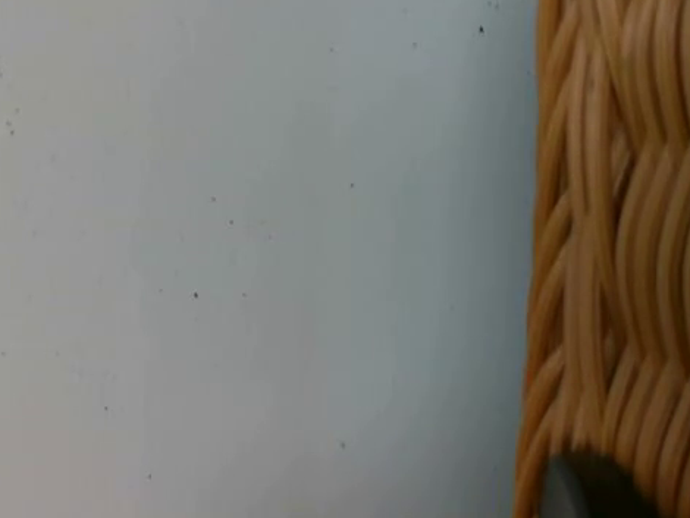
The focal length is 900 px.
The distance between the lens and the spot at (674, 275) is 123 millimetres.
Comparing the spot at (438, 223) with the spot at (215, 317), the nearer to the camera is the spot at (215, 317).
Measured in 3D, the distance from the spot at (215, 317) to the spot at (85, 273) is 33 millimetres.
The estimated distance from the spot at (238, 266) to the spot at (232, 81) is 42 millimetres.
